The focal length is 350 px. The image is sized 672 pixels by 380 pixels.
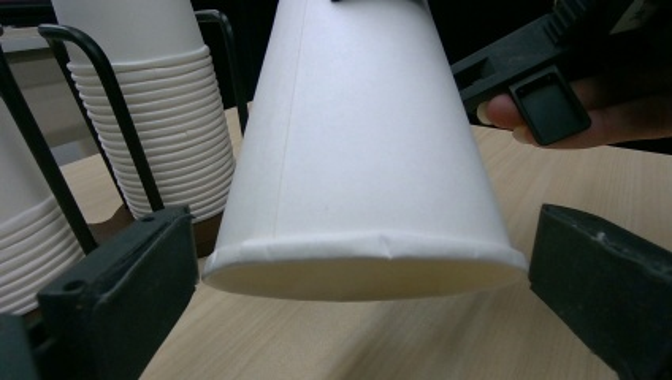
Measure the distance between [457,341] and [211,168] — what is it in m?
0.165

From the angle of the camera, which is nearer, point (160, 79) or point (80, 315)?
point (80, 315)

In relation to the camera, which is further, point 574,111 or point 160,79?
point 160,79

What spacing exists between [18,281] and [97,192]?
6.13 inches

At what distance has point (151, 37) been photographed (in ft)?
0.560

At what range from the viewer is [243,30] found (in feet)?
3.806

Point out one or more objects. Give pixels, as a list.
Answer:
- cup [357, 159]

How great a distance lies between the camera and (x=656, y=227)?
0.682 ft

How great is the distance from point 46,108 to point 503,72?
62.22 inches

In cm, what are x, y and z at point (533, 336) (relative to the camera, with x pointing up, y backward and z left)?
(-6.4, -14.9, -8.6)

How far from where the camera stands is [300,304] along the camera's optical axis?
173 millimetres

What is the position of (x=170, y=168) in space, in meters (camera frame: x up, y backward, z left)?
(0.013, -0.197, 0.095)

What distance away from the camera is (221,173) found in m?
0.221

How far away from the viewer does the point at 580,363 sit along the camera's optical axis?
13.8 centimetres

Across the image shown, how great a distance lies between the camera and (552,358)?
14.0cm

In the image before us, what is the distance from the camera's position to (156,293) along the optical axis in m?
0.070

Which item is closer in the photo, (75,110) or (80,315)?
(80,315)

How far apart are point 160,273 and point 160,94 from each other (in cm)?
13.9
